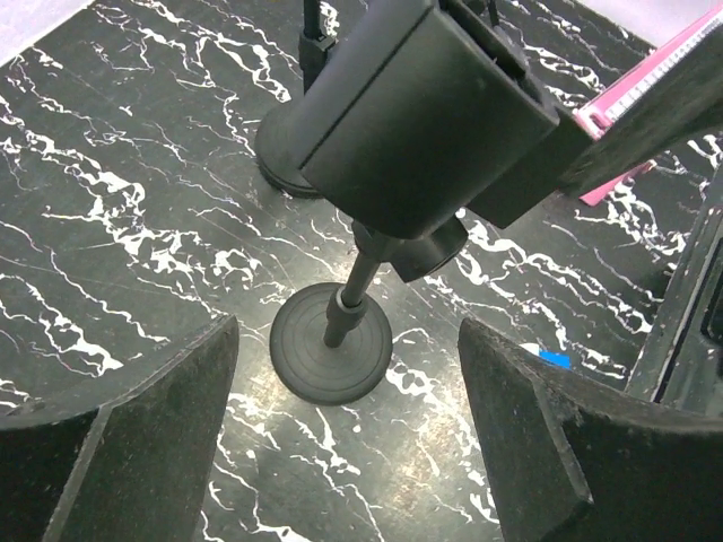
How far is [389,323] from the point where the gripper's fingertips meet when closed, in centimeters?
26.4

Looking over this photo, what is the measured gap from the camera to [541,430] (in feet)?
0.277

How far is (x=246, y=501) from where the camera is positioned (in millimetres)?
352

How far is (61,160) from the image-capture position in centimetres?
42.8

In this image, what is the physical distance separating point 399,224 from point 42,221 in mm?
432

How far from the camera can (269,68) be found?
496 mm

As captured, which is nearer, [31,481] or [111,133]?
[31,481]

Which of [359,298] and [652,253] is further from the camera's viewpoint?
[652,253]

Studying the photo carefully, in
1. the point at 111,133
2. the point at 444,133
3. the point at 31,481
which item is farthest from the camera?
the point at 111,133

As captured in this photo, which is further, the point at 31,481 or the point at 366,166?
the point at 366,166

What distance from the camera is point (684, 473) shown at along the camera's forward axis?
5.2cm

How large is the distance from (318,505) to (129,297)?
0.794 ft

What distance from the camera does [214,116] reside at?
465 mm

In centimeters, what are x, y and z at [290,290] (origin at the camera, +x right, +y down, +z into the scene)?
(-5.8, 1.5, 41.5)

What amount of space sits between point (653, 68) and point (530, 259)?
0.199 meters

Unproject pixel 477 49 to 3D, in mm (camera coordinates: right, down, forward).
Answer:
(20, -36, 70)

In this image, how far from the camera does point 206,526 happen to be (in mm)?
343

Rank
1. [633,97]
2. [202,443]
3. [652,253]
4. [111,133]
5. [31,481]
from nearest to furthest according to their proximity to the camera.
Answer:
[31,481], [202,443], [633,97], [111,133], [652,253]

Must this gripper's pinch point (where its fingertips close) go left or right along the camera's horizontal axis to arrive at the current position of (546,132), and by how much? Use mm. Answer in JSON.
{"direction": "right", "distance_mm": 39}

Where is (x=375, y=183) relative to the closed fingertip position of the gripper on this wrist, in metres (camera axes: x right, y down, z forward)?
(0.006, -0.036, -0.062)

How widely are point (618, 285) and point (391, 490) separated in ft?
1.029

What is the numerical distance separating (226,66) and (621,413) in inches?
20.63

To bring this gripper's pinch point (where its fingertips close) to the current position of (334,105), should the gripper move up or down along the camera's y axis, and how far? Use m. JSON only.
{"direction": "up", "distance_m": 0.049}

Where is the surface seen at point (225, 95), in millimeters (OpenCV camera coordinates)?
(-138, -194, 476)

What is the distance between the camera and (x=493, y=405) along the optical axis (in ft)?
0.368

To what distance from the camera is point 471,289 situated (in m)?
0.438

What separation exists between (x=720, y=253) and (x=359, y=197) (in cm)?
56.7
